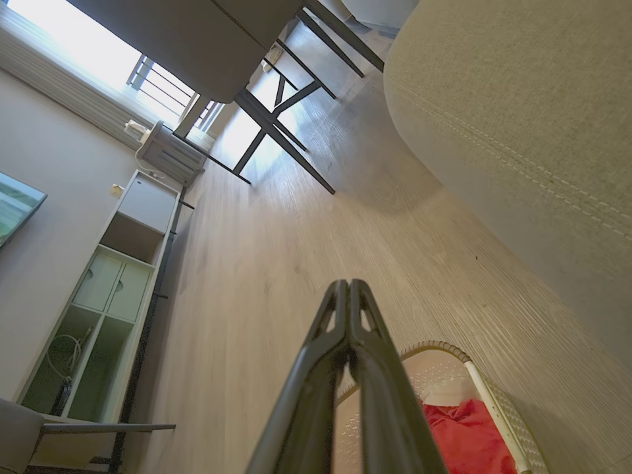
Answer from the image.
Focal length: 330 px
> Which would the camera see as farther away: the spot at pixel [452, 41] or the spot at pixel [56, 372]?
The spot at pixel [56, 372]
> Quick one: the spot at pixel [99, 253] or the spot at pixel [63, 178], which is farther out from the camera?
The spot at pixel [63, 178]
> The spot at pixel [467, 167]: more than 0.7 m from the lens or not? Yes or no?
No
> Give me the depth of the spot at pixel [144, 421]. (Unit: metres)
Approx. 1.52 m
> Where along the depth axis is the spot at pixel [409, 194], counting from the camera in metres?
Approx. 0.78 m
